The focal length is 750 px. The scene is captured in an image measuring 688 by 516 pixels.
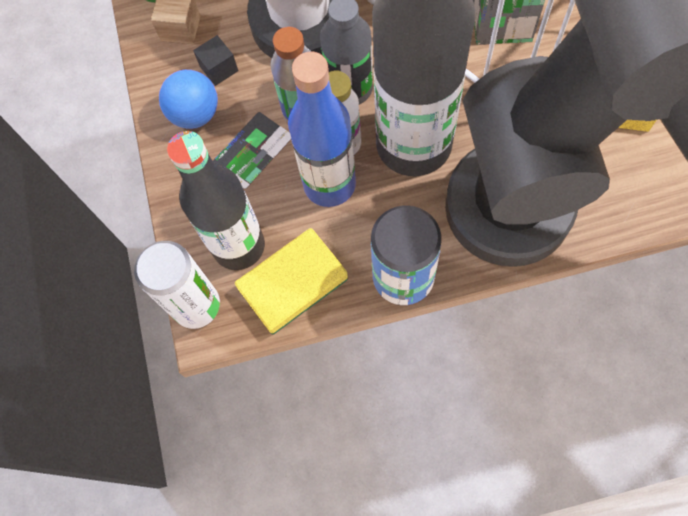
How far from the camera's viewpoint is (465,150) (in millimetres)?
856

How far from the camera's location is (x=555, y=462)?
1620 millimetres

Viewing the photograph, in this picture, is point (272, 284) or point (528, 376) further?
point (528, 376)

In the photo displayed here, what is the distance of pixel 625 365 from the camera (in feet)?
5.511

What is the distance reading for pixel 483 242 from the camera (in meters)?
0.782

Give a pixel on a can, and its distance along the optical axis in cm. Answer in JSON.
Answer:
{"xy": [176, 284], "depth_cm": 68.0}

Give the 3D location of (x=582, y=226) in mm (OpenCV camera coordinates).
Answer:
(260, -34, 818)

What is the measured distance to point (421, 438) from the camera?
1.651m

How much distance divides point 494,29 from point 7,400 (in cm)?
77.0

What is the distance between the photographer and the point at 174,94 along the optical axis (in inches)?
32.60

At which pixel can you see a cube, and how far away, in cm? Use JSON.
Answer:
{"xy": [175, 20], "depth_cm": 88.6}

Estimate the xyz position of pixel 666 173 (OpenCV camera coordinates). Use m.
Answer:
(0.358, -0.094, 0.834)

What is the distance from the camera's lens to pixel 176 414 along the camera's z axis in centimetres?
169.7

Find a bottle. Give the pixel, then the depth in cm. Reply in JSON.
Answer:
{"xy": [348, 46], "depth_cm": 78.0}

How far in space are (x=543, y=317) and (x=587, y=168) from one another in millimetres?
1148

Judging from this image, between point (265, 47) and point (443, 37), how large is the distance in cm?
33.2

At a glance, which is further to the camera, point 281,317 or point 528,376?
point 528,376

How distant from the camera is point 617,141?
0.850m

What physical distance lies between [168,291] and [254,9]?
0.392m
